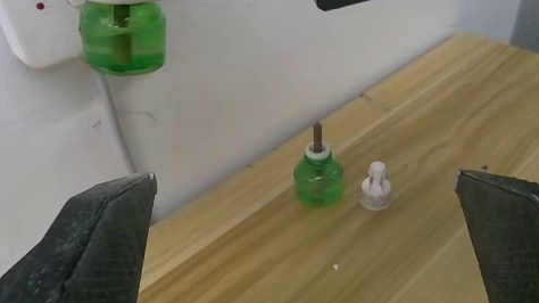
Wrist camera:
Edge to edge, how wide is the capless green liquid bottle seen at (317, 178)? approximately 0.036 m
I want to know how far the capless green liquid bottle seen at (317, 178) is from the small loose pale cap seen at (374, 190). approximately 0.048 m
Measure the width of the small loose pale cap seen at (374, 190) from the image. approximately 0.026 m
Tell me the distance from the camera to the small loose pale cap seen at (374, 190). approximately 0.374 m
